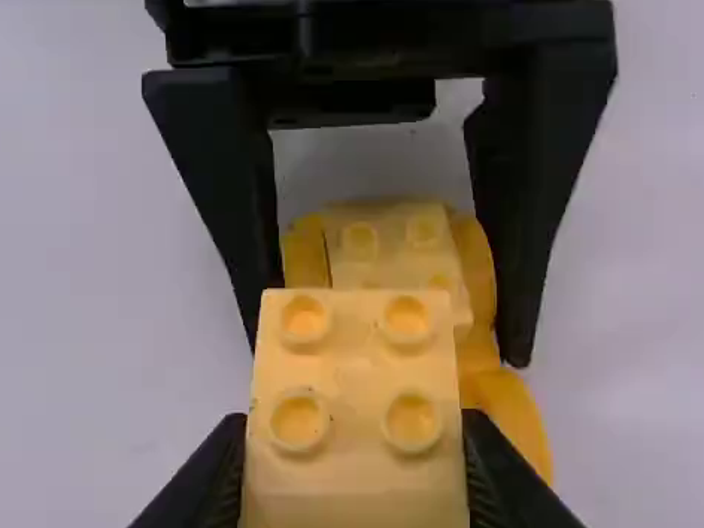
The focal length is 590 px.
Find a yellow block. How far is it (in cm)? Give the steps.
Location: (354, 469)
Endpoints: (248, 434), (460, 434)
Size in pixels = 460 - 248 = 212 px
Physical size ~ 3.1 cm
Distance = focal length * physical size / size in pixels = 590 * 3.1 / 212 = 8.6 cm
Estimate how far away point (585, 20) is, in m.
0.124
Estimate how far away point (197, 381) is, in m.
0.168
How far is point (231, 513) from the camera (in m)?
0.073
